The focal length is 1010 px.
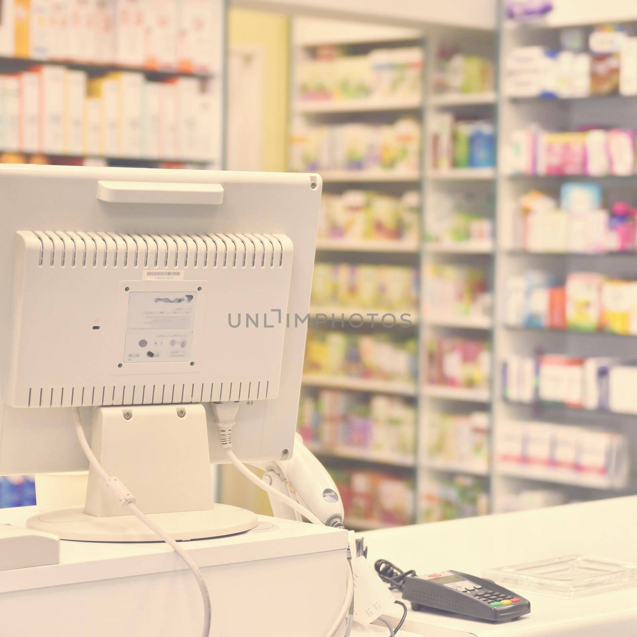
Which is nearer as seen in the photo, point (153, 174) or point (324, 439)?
point (153, 174)

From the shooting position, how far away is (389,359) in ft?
16.2

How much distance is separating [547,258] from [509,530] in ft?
9.39

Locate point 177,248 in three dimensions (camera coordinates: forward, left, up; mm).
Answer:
(1219, 169, 85)

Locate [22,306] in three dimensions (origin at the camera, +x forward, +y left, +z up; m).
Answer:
(1.15, 0.34, 0.01)

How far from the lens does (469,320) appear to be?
15.3 feet

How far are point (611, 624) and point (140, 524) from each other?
632 mm

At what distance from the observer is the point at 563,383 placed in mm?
4383

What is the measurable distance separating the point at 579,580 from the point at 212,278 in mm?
723

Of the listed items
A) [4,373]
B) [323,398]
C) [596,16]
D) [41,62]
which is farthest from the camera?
[323,398]

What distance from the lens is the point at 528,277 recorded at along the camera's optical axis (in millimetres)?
4488

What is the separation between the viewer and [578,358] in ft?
14.4

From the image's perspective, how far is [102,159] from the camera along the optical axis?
3744 mm

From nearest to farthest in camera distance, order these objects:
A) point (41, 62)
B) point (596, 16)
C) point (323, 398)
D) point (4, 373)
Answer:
point (4, 373)
point (41, 62)
point (596, 16)
point (323, 398)

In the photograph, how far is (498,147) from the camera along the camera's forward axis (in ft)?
14.9

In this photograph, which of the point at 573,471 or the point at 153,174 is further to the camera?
the point at 573,471

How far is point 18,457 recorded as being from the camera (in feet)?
4.04

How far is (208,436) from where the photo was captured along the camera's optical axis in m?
1.32

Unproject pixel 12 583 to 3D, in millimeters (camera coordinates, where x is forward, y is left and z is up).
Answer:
(1037, 313, -271)

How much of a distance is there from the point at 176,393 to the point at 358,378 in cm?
382

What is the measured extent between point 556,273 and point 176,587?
368 cm

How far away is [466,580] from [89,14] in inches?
111

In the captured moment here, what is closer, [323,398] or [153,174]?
[153,174]
